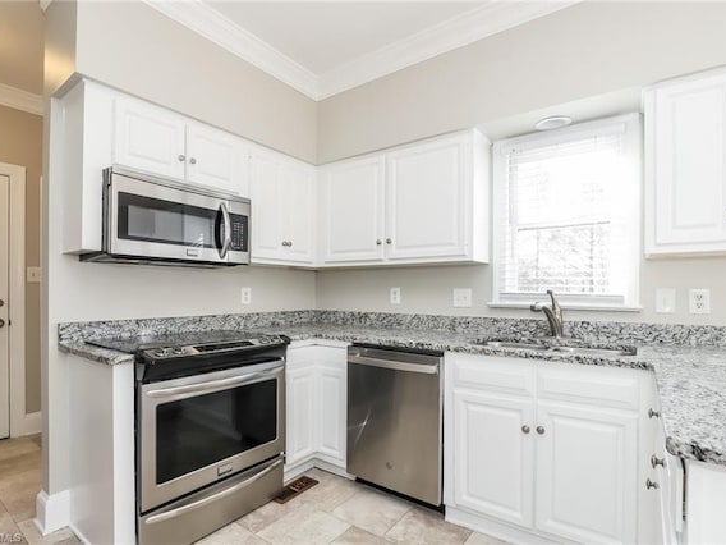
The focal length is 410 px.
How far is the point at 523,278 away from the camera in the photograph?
8.28 feet

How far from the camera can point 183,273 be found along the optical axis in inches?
103

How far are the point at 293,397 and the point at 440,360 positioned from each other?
3.16 ft

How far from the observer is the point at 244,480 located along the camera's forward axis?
84.7 inches

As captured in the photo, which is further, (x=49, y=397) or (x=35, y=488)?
(x=35, y=488)

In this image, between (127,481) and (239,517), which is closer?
(127,481)

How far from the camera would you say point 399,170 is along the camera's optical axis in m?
2.68

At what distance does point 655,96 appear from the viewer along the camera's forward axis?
1.85 meters

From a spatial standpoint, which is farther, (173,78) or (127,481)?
(173,78)

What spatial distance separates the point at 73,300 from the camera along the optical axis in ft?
7.05

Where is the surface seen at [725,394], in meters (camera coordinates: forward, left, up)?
(1.01, -0.92, -0.31)

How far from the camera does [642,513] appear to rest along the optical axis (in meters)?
1.58

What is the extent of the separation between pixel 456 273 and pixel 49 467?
2.50 meters

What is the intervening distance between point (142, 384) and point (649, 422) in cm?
206

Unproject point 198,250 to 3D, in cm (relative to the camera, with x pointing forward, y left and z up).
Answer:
(224, 89, 12)

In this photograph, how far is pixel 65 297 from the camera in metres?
2.12

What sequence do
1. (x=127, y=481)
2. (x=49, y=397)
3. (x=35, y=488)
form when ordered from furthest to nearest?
(x=35, y=488), (x=49, y=397), (x=127, y=481)

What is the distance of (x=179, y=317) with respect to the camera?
2.59m

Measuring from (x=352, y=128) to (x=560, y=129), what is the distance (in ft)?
4.55

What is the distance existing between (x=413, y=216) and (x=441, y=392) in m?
1.10

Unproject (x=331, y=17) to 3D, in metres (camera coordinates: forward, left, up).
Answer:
(2.42, 0.18, 1.51)

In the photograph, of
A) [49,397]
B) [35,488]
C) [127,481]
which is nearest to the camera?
[127,481]

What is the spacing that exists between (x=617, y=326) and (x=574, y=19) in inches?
63.2
